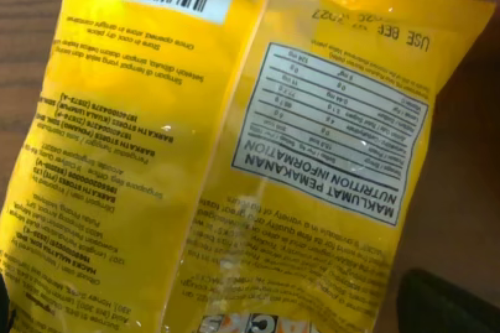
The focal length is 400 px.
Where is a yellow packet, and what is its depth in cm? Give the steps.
Position in the image: (220, 161)
Endpoints: (32, 128), (399, 234)
Span in the image = √((399 - 32)² + (234 - 128)²) = 382 px
True span ≈ 8.6 cm
Depth = focal length · true span / span in the image = 400 · 8.6 / 382 = 9.0 cm
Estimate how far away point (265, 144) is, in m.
0.086
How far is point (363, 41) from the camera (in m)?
0.091
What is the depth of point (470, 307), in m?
0.074
